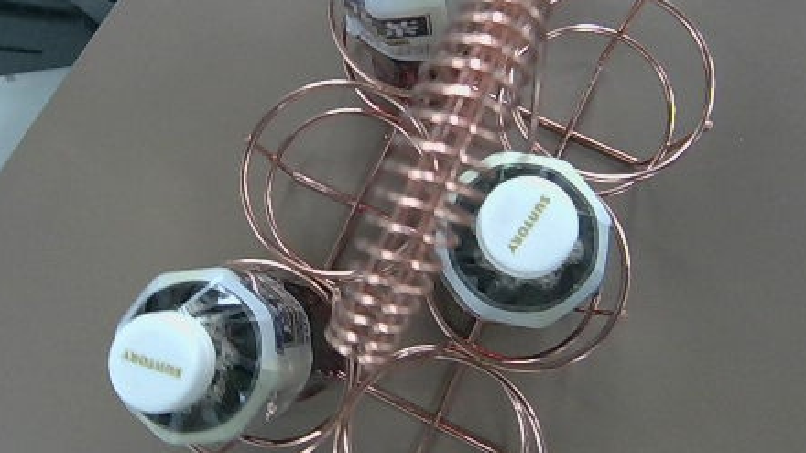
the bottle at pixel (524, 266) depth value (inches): 10.2
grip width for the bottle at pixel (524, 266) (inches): 2.0
